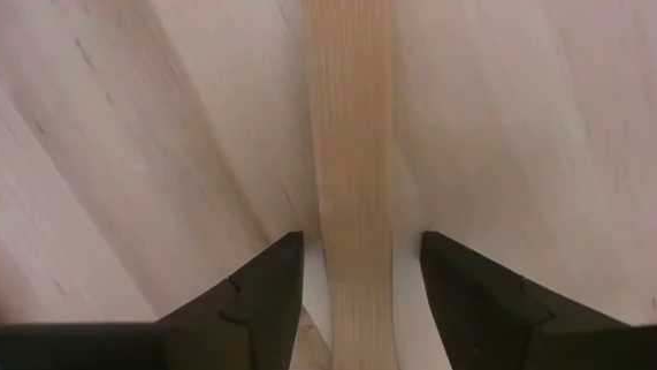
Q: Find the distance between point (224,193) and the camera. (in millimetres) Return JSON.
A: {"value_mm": 99}
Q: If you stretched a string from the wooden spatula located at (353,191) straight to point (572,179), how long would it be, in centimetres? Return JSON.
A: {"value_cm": 5.5}
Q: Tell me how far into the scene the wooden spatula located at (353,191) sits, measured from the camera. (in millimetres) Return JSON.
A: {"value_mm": 94}
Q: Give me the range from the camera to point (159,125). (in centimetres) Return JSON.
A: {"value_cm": 9.4}
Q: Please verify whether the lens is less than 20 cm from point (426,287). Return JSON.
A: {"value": true}
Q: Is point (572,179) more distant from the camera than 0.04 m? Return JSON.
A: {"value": true}
